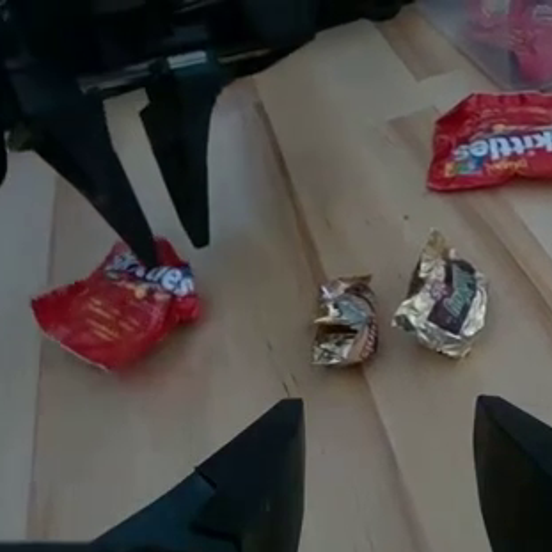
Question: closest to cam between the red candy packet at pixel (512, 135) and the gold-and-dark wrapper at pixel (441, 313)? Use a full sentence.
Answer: The red candy packet at pixel (512, 135) and the gold-and-dark wrapper at pixel (441, 313) differ in depth, and the closer of them is the gold-and-dark wrapper.

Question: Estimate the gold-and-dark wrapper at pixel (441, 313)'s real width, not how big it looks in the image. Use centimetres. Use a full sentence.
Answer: The breadth of the gold-and-dark wrapper at pixel (441, 313) is about 3.0 cm.

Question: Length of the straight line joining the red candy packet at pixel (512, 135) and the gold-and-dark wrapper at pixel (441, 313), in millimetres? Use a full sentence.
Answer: distance from the red candy packet at pixel (512, 135) to the gold-and-dark wrapper at pixel (441, 313) is roughly 121 mm

